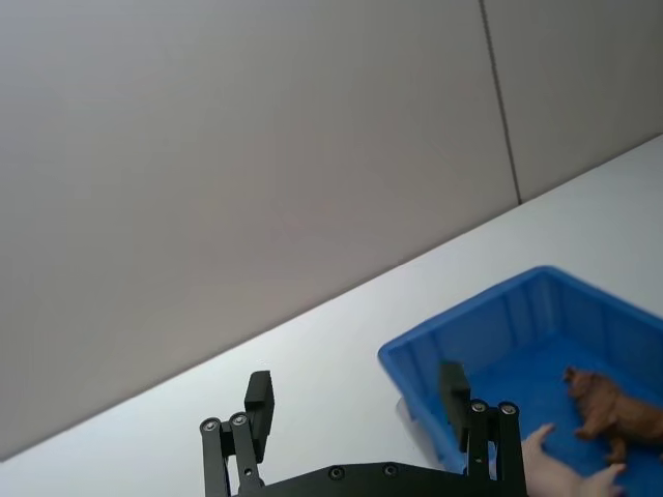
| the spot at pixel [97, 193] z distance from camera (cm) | 45.3 |
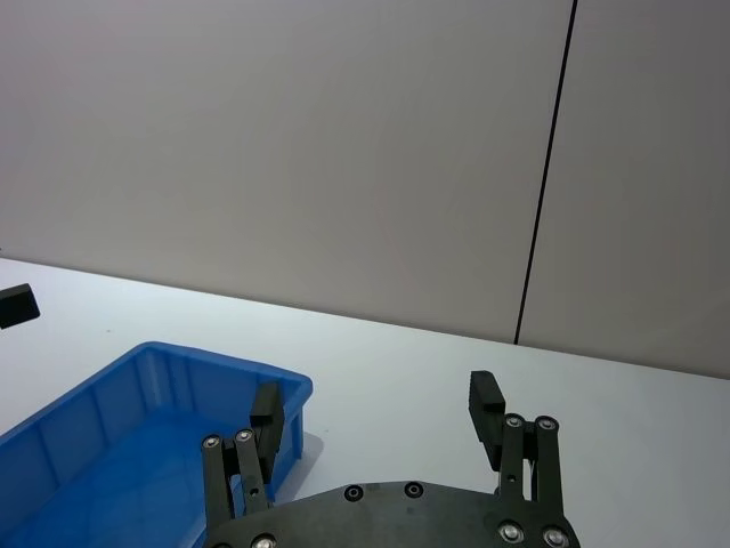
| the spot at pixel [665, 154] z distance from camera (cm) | 44.1 |
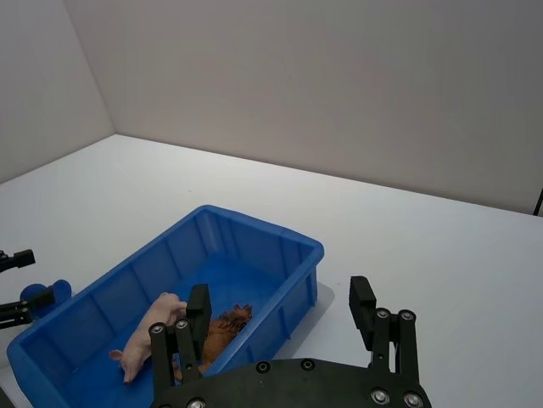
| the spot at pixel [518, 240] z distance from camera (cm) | 38.8 |
